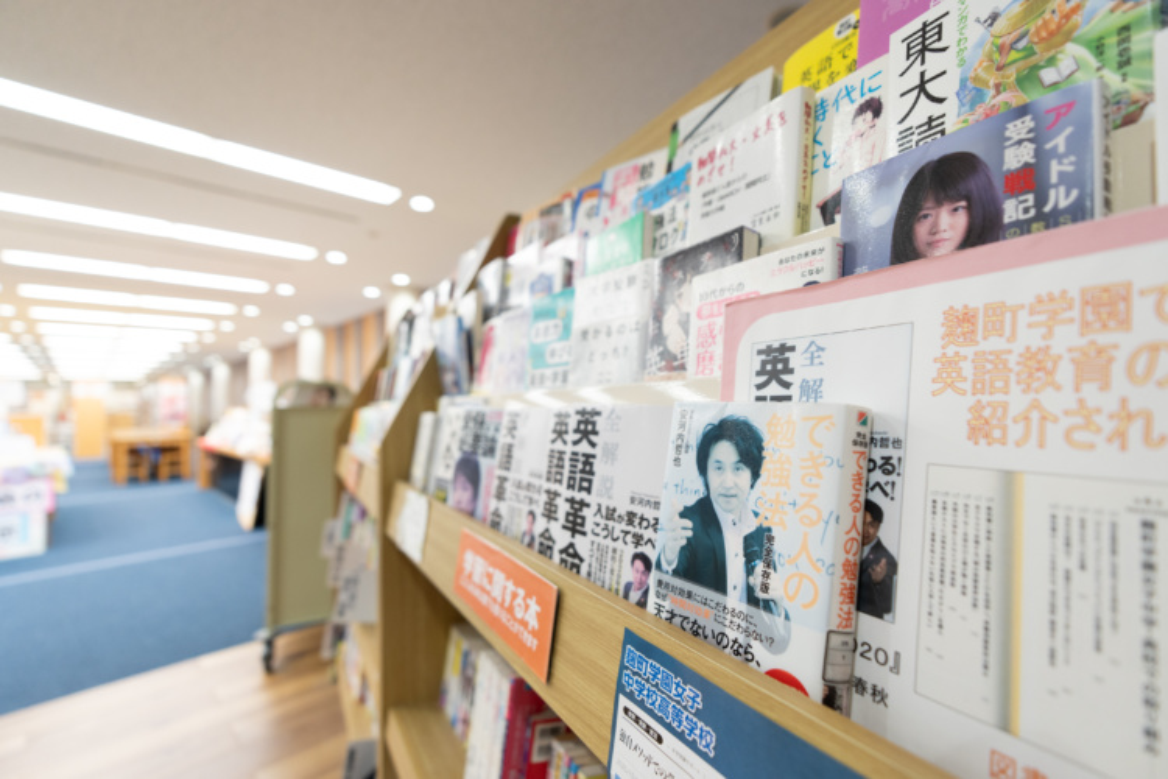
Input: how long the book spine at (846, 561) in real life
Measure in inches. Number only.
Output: 6.6
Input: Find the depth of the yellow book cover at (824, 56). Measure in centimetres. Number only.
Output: 51.1
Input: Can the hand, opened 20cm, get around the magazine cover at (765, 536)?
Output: Yep.
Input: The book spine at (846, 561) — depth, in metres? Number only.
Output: 0.336
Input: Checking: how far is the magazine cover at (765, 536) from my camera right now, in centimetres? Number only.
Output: 36.4
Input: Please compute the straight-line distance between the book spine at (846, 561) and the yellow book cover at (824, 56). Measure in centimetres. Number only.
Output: 42.4
